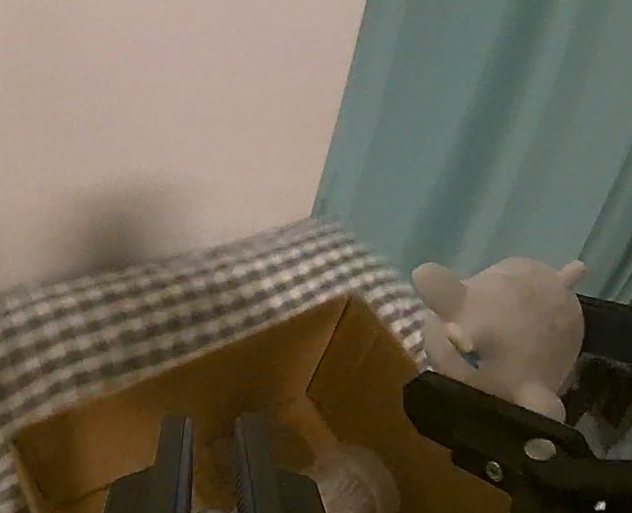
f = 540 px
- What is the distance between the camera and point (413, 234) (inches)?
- 31.9 inches
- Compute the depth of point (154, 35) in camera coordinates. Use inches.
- 12.7 inches
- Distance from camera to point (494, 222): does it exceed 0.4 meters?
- Yes
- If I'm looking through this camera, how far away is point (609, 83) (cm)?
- 85.0 centimeters
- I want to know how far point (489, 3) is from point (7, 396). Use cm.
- 64.4 centimeters
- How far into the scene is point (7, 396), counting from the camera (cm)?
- 29.2 centimeters
